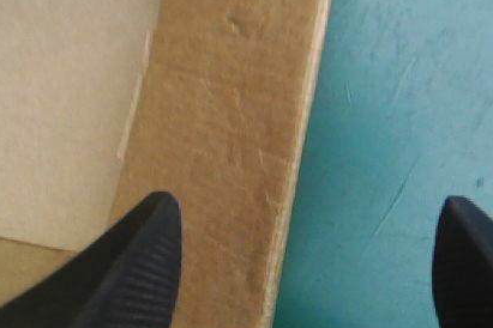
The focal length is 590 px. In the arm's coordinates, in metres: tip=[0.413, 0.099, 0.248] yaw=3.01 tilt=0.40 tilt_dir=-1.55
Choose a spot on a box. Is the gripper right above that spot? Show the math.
Box: at (122, 36)
Spot straight below the gripper: (323, 159)
Error right in the image ≈ -0.097 m
Error up in the image ≈ 0.058 m
Image right, in the arm's axes = (cos(yaw), sin(yaw)) = (cos(3.01), sin(3.01)) = (-0.991, 0.131)
Image up, in the arm's axes = (-sin(yaw), cos(yaw)) = (-0.131, -0.991)
Move = error right × image right + error up × image up = -0.097 × (-0.991, 0.131) + 0.058 × (-0.131, -0.991) = (0.089, -0.070) m
Goal = tip + move = (0.413, 0.099) + (0.089, -0.070) = (0.502, 0.029) m
Length of the move = √(0.089² + (-0.070)²) = 0.113 m
Lined up (within 0.02 m)? 0.113 ≥ 0.02, so no
